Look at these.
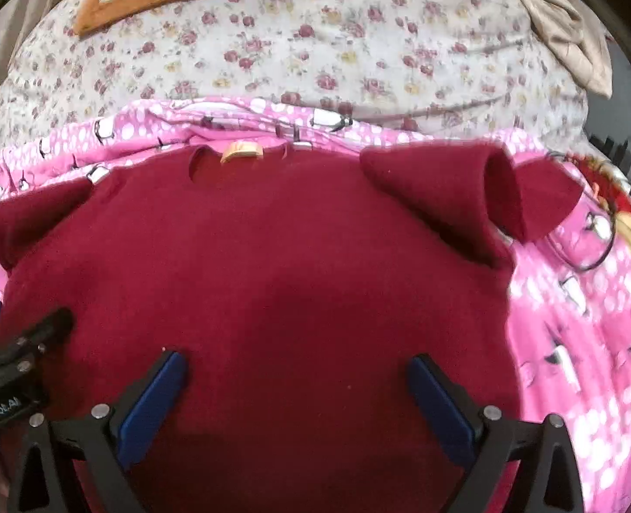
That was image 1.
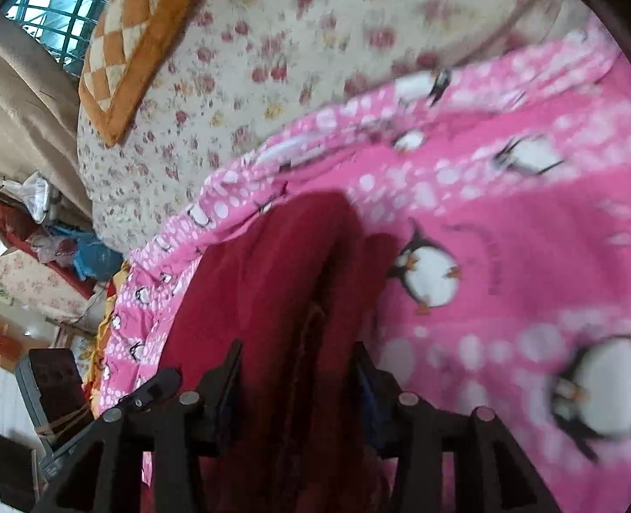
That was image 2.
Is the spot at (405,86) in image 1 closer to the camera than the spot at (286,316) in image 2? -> No
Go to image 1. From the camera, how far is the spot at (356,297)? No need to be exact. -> 129 mm
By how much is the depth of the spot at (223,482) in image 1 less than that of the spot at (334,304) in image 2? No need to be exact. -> 52 mm
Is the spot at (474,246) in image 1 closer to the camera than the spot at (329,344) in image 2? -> No
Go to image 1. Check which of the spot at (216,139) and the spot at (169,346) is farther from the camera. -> The spot at (216,139)
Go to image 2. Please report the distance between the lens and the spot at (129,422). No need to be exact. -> 58 mm
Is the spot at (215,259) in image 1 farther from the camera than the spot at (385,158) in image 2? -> No
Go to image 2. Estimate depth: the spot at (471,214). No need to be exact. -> 129 mm
